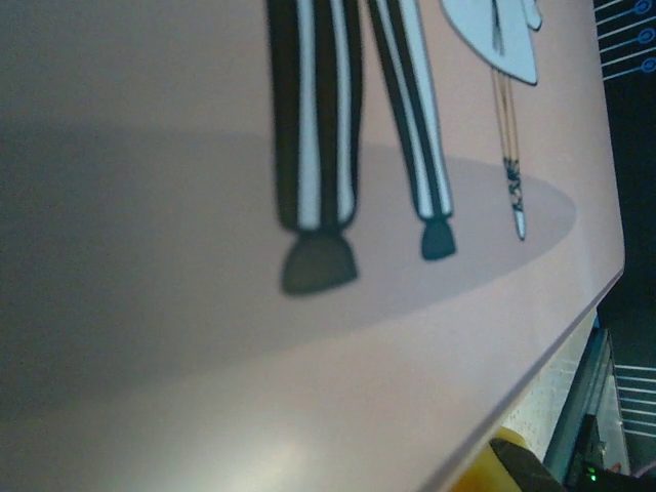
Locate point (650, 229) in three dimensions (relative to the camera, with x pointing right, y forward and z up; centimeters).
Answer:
(45.0, 55.0, 2.3)

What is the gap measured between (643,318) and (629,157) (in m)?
0.235

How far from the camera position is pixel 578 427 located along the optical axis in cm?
43.0

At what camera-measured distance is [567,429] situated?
1.301ft

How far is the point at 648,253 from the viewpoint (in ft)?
1.830

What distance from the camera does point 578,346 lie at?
456 mm

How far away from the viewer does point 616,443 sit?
1.927 feet

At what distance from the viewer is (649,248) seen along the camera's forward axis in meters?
0.555

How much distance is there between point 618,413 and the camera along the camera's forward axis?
0.623m

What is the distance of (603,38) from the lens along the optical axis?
0.538m

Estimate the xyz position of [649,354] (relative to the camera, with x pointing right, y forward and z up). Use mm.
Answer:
(474, 582, -160)

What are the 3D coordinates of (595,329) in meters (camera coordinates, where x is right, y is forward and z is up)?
(0.389, 0.575, -0.122)

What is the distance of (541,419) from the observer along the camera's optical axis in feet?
1.069
